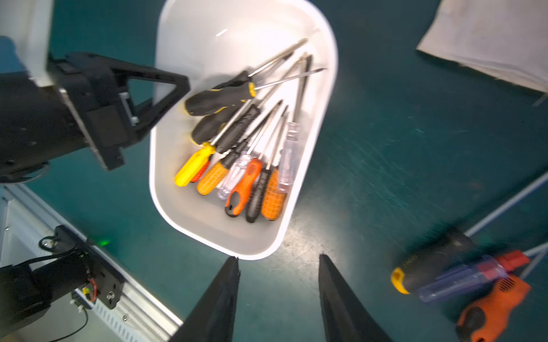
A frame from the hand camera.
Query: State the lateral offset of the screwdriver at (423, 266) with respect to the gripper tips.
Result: 15.3cm to the right, roughly.
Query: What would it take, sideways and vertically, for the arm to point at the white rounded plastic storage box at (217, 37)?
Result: The move is 6.9cm to the left and 11.3cm up.
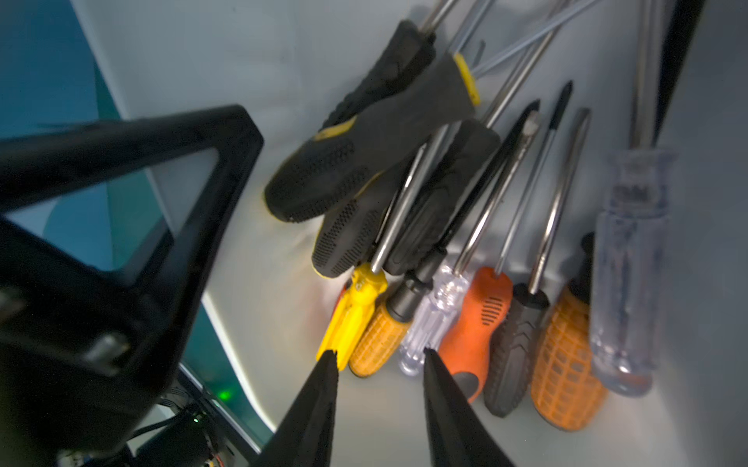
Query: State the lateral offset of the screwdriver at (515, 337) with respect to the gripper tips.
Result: 6.0cm to the right, roughly.
